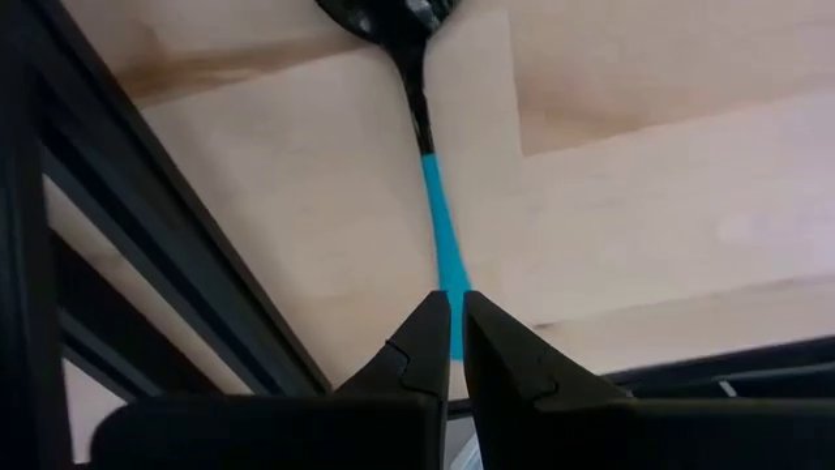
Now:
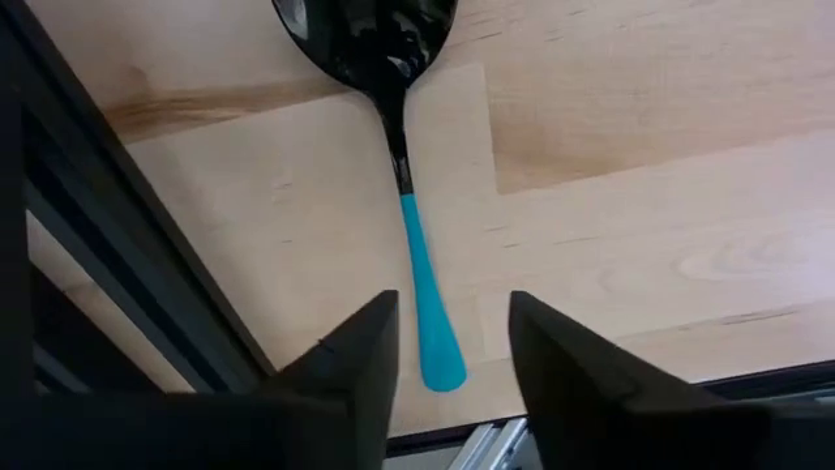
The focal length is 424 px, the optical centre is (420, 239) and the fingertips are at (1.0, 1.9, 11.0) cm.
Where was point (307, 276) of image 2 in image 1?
[324, 243]
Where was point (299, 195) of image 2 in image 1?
[313, 159]
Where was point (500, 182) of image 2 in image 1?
[525, 143]
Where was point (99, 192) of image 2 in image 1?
[117, 161]
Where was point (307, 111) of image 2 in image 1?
[322, 69]
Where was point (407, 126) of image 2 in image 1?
[427, 83]
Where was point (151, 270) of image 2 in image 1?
[172, 239]
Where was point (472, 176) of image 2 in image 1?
[497, 137]
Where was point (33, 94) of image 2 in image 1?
[41, 57]
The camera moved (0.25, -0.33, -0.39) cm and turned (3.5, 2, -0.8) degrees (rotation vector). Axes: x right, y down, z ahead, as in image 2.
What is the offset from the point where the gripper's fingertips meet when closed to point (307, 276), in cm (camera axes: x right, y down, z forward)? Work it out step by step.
Same point in image 1: (324, 243)
Lens distortion: small
Without the rotation = (324, 243) rotated by (-3.5, -2, 0.8) degrees = (308, 268)
Parallax in y = 268 - 276 = -8 px, too small to triangulate
Estimated depth ≈ 17.1 cm
Right of the camera = (x - centre x) · depth / focal length = (307 - 420) · 17.1 / 424 = -4.6 cm
Down from the camera = (y - centre y) · depth / focal length = (276 - 239) · 17.1 / 424 = 1.5 cm
Offset = (right, down, depth) - fingertips = (-4.6, 1.5, 17.1) - (1.0, 1.9, 11.0) = (-5.6, -0.4, 6.1) cm
Between the fingers? no
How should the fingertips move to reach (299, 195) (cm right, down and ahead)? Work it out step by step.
Same point in image 1: (313, 159)
Lens distortion: small, but the point shifts too little to triangulate reliably
Estimated depth ≈ 14.7 cm
Right of the camera = (x - centre x) · depth / focal length = (299 - 420) · 14.7 / 424 = -4.2 cm
Down from the camera = (y - centre y) · depth / focal length = (195 - 239) · 14.7 / 424 = -1.5 cm
Offset = (right, down, depth) - fingertips = (-4.2, -1.5, 14.7) - (1.0, 1.9, 11.0) = (-5.2, -3.4, 3.7) cm
Between the fingers? no
